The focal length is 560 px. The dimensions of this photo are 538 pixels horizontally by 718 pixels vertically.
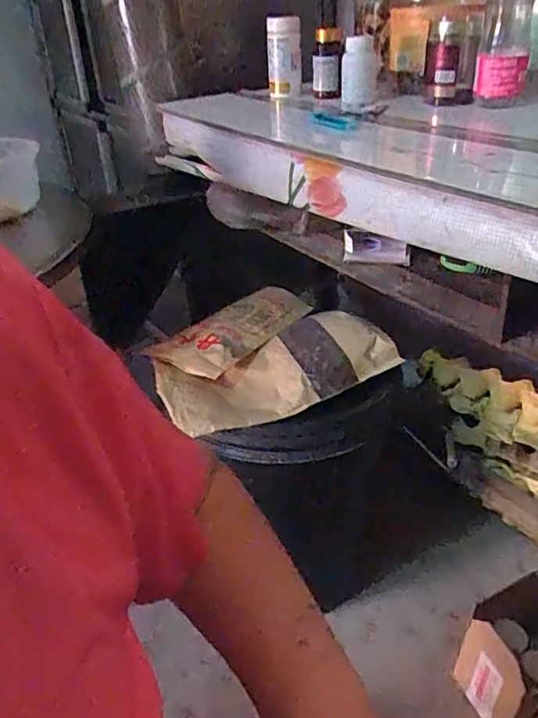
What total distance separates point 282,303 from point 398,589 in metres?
0.53

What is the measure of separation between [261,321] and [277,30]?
41.6 centimetres

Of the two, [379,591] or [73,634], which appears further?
[379,591]

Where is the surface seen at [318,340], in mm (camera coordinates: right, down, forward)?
(71, -26, 797)

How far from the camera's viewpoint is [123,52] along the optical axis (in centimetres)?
88.3

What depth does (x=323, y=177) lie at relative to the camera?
1.919 feet

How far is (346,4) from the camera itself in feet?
3.30

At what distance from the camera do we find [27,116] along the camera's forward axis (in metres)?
1.39

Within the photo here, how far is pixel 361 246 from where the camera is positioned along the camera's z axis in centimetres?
71.6

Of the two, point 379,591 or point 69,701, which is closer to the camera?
point 69,701

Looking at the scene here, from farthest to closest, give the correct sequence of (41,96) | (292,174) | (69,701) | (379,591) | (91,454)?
1. (41,96)
2. (379,591)
3. (292,174)
4. (91,454)
5. (69,701)

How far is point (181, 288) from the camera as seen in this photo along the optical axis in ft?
4.23

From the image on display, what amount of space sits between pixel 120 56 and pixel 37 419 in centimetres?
89.6

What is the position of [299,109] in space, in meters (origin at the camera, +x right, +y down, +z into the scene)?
(0.042, -0.347, 0.774)

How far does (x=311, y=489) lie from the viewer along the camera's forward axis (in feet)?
2.78

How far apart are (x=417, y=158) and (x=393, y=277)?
13.7 centimetres

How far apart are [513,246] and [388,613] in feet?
2.27

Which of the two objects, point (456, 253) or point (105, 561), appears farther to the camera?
point (456, 253)

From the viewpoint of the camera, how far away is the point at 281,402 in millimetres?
734

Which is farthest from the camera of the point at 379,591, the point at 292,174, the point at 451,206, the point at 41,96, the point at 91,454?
the point at 41,96

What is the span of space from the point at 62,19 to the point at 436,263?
102.9 centimetres

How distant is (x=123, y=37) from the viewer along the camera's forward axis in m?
0.84

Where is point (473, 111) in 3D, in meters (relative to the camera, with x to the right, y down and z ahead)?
(0.260, -0.315, 0.708)
